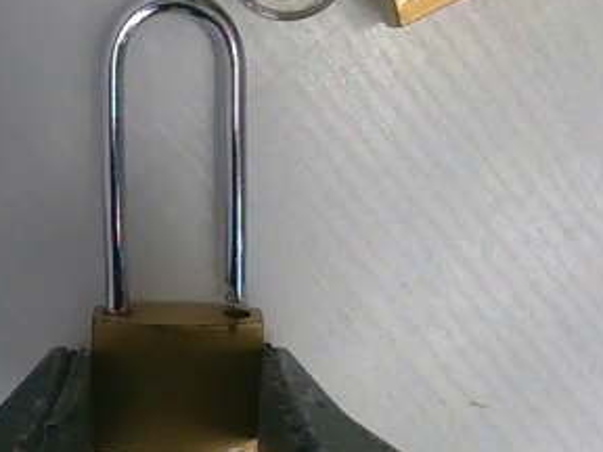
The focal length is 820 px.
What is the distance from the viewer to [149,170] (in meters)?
0.140

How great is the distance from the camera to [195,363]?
138 millimetres

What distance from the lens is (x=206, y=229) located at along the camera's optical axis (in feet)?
0.473

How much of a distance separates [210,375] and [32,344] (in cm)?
3.4

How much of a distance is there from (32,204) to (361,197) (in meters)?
0.057

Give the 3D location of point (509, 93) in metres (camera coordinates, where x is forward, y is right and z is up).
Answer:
(0.147, 0.035, 0.022)

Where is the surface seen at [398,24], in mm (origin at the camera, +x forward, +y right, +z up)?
(129, 14, 30)

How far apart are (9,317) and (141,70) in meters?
0.050

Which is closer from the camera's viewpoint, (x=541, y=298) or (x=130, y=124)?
(x=130, y=124)

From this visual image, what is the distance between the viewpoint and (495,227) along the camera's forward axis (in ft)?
0.501

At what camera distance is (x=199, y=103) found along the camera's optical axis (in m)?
0.138

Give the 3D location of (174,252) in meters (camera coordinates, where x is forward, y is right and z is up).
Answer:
(0.145, -0.023, -0.005)

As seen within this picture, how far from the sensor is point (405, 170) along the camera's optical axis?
147mm

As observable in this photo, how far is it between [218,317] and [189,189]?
0.023m

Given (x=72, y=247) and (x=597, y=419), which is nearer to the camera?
(x=72, y=247)

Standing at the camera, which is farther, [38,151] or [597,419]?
[597,419]

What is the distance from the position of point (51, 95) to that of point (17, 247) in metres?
0.028

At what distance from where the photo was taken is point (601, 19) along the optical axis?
0.478 feet

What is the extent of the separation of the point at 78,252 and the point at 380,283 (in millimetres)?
55

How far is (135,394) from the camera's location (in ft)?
0.449

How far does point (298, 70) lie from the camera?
0.459 ft
